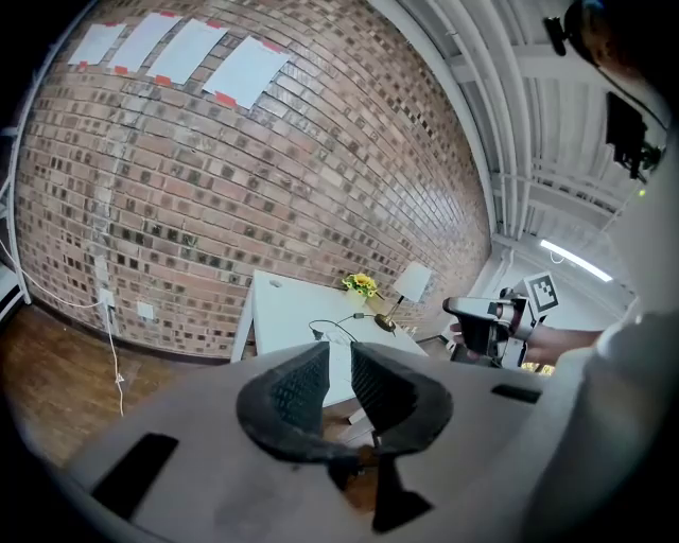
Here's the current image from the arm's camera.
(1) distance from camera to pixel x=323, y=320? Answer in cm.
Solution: 60.7 centimetres
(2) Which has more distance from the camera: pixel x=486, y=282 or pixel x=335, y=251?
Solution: pixel x=486, y=282
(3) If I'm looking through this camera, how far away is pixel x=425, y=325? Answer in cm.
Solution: 228.8 centimetres
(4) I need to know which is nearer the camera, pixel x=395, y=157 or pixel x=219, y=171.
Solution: pixel x=219, y=171
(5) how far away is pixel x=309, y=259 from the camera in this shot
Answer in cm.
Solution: 81.3 centimetres
